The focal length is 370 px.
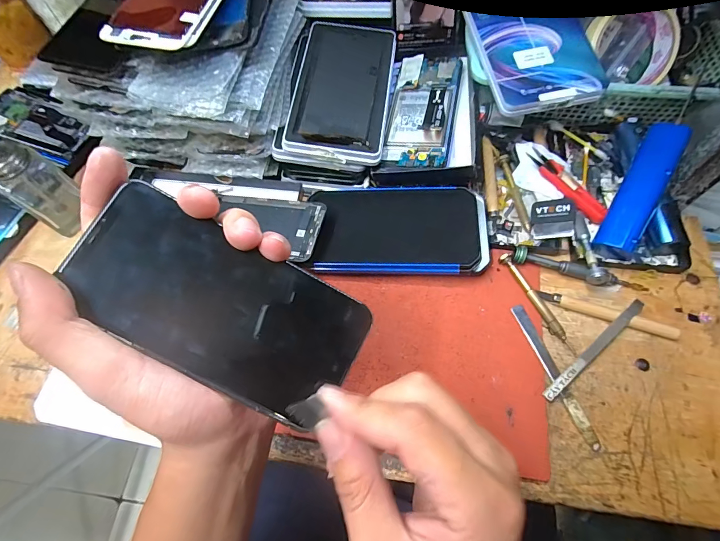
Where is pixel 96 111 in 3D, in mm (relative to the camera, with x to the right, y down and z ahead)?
(-240, -145, 338)

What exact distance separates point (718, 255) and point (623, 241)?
0.226 meters

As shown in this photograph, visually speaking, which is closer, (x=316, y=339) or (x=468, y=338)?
(x=316, y=339)

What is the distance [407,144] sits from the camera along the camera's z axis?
381 millimetres

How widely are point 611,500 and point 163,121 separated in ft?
1.623

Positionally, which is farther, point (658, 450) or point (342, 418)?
point (658, 450)

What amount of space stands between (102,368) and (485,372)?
0.281m

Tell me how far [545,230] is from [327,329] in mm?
286

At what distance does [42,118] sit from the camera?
0.461 m

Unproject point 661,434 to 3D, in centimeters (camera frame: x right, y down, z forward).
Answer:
(24.4, 13.3, 30.2)

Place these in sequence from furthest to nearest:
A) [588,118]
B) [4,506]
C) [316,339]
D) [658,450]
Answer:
[4,506], [588,118], [658,450], [316,339]

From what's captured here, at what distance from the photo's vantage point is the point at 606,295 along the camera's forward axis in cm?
35.7

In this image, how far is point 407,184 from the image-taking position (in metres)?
0.405

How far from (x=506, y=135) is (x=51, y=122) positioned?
54.3 cm

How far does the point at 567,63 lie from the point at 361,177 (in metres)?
0.226

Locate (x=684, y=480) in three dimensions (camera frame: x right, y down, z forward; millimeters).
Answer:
(250, 162, 287)

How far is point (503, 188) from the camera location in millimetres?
407

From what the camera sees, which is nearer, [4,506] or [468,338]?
[468,338]

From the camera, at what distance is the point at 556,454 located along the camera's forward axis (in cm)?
30.0

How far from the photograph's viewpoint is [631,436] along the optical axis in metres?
0.303

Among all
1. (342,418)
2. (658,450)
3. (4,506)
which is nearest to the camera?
(342,418)

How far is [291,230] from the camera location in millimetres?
362

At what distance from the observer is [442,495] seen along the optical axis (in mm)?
141
